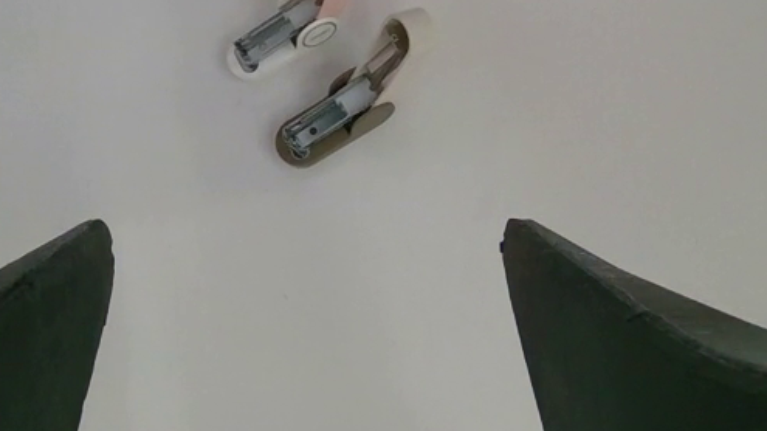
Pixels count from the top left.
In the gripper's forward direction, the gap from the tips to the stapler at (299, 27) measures 20.5 centimeters.
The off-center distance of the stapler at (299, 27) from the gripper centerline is 0.6 centimeters to the left.
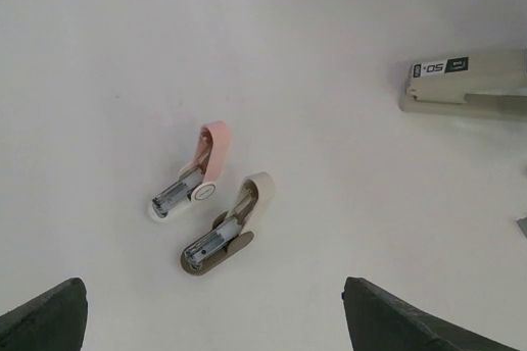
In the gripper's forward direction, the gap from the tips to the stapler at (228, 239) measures 14.9 centimeters.
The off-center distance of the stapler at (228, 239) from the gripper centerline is 0.9 centimeters to the right.
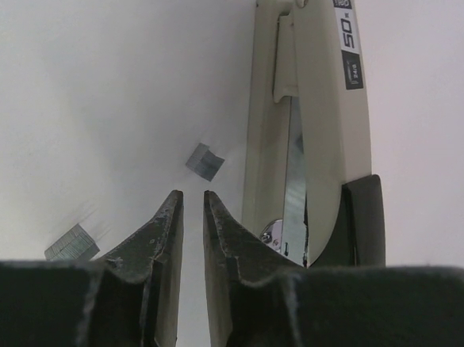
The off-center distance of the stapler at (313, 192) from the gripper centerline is 5.4 centimeters to the right.
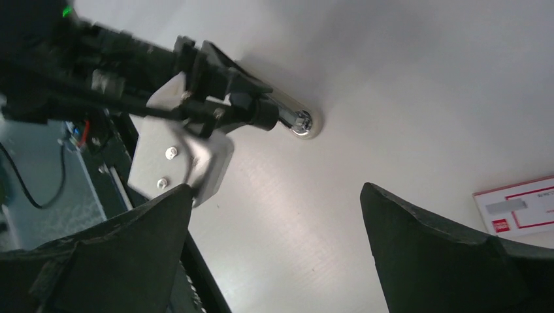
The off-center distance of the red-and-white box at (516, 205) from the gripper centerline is 19.2 centimeters to the right.
